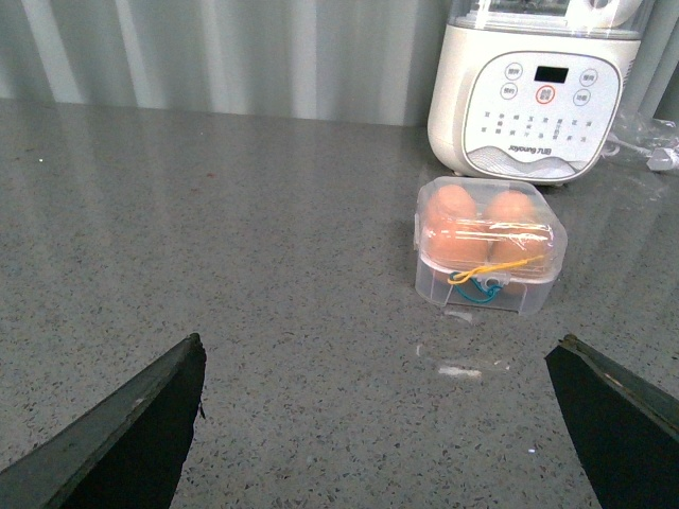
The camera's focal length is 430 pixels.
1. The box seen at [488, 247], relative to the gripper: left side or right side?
Right
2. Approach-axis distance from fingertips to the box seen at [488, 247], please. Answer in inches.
Around 7.0 inches
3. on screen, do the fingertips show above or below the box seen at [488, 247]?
Below
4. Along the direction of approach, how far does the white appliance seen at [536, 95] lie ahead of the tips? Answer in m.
Around 0.390 meters
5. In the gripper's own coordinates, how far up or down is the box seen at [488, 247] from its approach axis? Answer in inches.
Down: 2.7 inches
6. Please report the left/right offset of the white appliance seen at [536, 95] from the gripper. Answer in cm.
Right: 19.8 centimeters
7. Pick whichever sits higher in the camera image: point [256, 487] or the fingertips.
The fingertips
